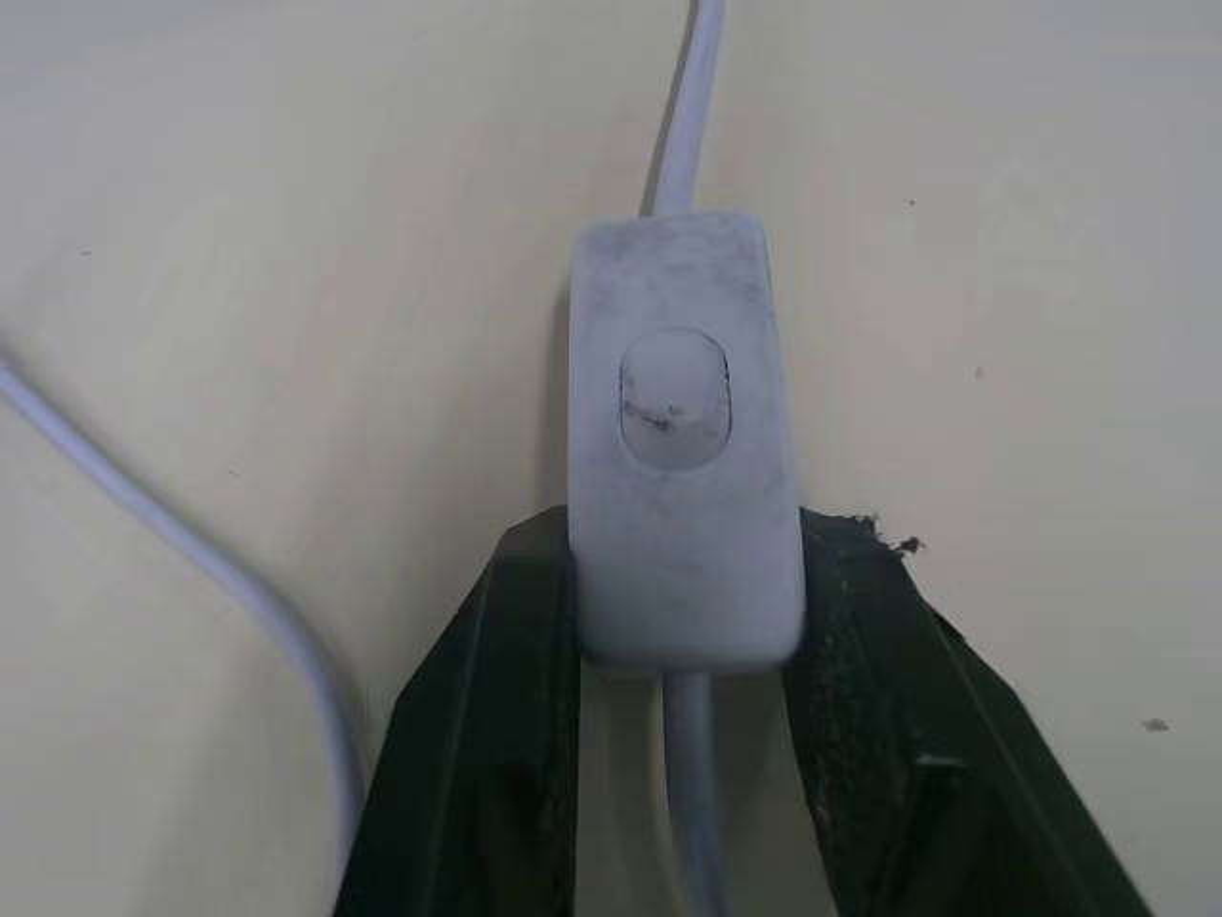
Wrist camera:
Prompt: The switch width?
Response: 0.5 inches or so.

Prompt: What depth would a depth sensor at the camera report for the switch?
Response: Close to 3.1 inches.

